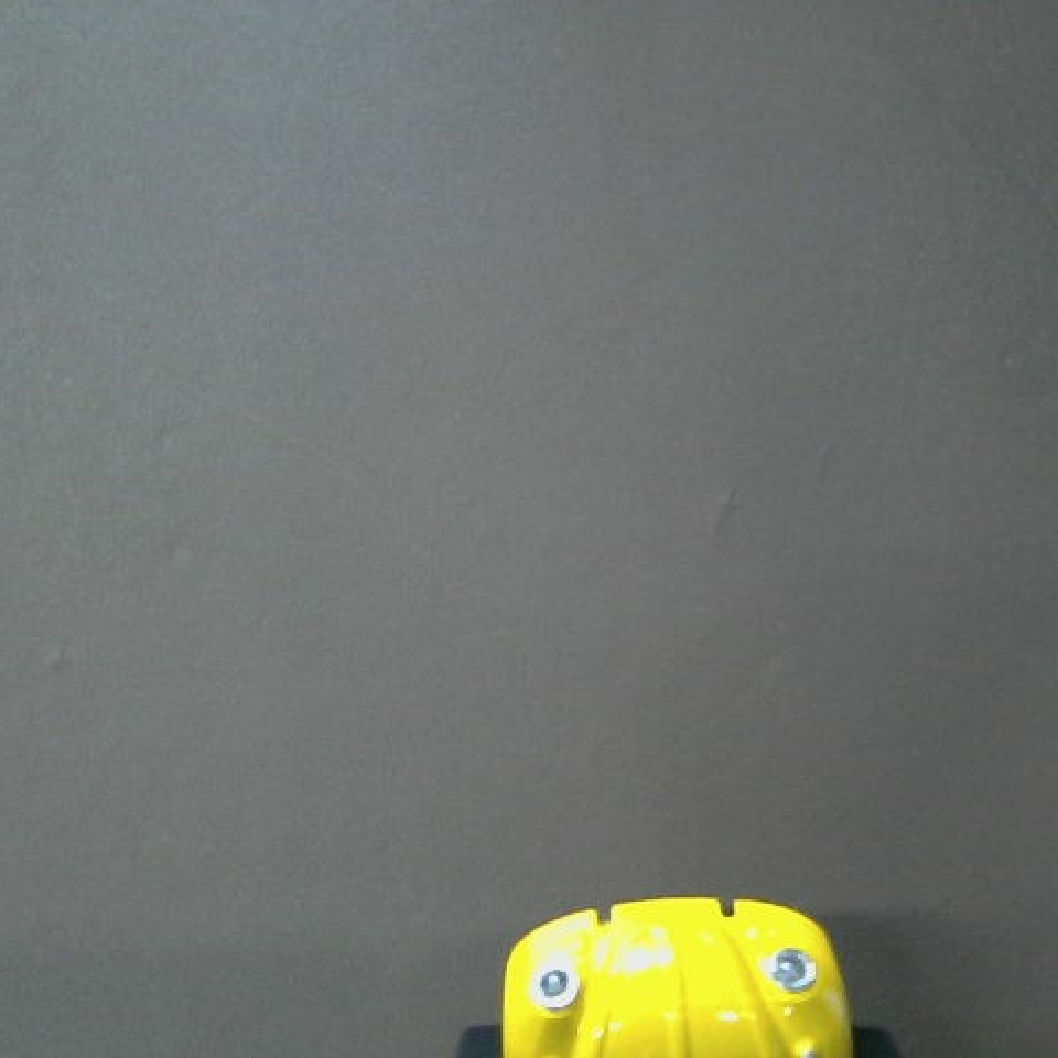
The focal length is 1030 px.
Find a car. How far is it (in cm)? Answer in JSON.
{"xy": [671, 975], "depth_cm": 13.2}
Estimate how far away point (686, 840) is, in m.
0.187
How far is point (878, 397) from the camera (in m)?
0.192
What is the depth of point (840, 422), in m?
0.192
